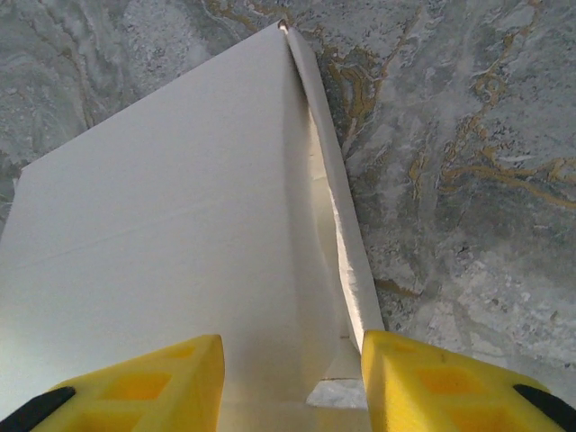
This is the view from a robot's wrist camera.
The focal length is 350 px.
### How far does the camera sit from the paper box @ (162, 226) in cm? Digits only.
14.8

### how far away is the surface at (187, 213) from the camera in this shot
Give it in cm. Digits only.
14.2

### Depth of the surface at (15, 212) from the viewer in cm? Digits only.
21.5

### What is the distance between the camera and the surface at (293, 184) in cm? Digits only.
12.8

